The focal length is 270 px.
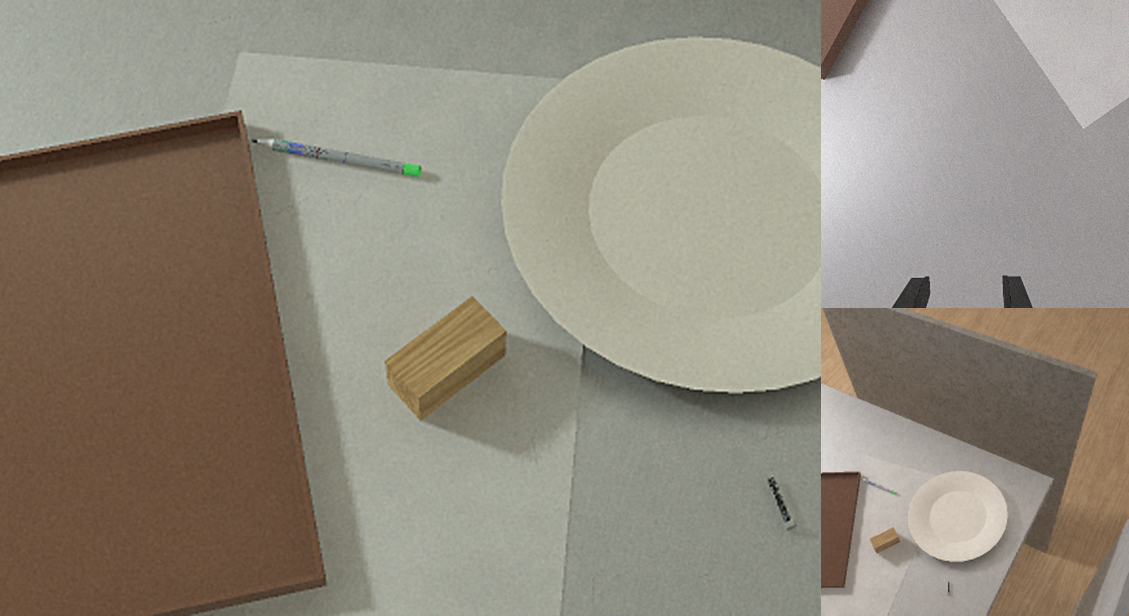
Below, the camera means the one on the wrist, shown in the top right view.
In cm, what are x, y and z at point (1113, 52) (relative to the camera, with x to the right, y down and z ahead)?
(11.5, -8.5, 22.0)

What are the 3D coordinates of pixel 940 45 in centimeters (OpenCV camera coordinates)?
(-2.9, -9.3, 23.1)

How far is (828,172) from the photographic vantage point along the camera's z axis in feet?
0.839

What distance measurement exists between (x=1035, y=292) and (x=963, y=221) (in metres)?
0.098

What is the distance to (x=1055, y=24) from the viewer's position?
22.1cm

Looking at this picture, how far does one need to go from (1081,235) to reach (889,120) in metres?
0.204

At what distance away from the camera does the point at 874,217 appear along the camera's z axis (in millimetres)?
259

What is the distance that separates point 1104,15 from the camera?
0.217 metres

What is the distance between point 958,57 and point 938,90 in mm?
33

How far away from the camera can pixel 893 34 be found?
0.233 metres

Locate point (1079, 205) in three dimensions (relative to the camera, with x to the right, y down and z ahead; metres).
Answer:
(0.095, 0.047, 0.242)

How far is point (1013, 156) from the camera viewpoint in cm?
24.0

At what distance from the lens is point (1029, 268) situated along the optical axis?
0.834 feet

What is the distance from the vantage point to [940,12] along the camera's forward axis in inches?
8.95

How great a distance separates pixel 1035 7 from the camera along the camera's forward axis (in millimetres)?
220
